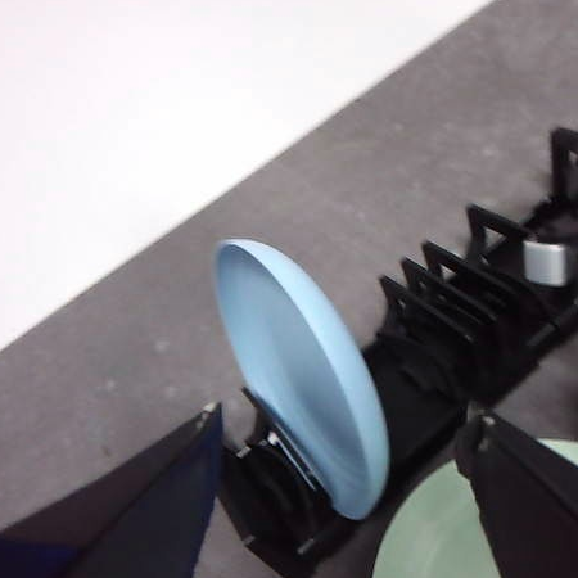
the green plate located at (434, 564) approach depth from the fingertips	18.6 cm
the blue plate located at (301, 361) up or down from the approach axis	down
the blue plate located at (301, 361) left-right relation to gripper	left
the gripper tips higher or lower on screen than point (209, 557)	higher
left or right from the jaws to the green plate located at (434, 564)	right
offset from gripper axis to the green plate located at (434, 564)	right by 6.0 cm, then down by 22.3 cm
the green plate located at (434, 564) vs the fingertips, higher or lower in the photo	lower
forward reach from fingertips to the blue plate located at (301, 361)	27.0 cm
